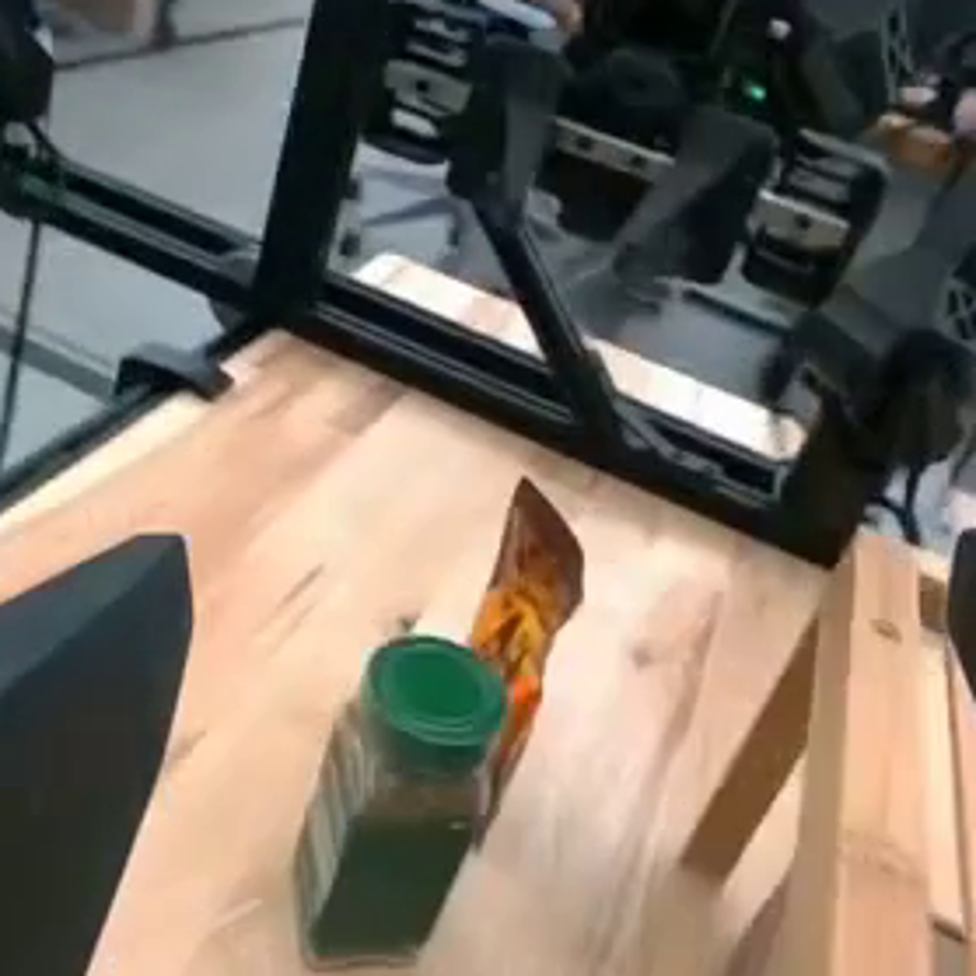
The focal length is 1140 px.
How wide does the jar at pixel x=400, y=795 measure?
It measures about 0.052 m.
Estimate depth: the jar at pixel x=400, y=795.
It's 0.331 m away.
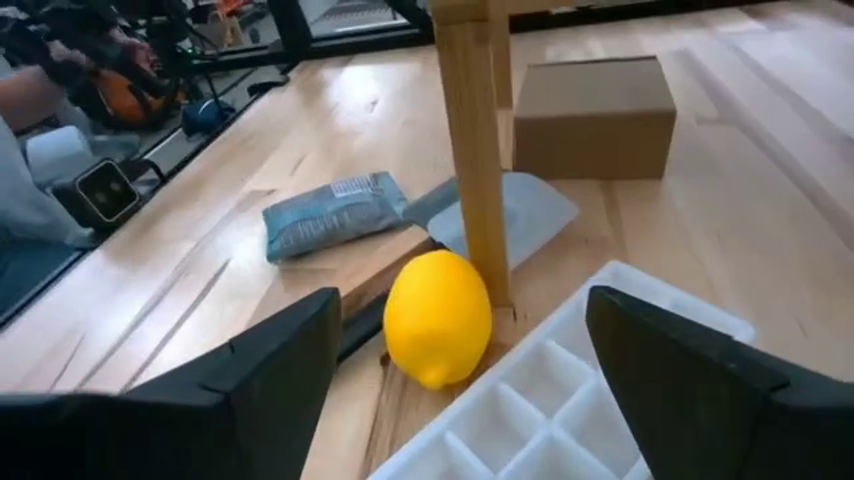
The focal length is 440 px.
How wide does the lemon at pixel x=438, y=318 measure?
It measures about 0.052 m.
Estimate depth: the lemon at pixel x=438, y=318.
It's 0.182 m away.
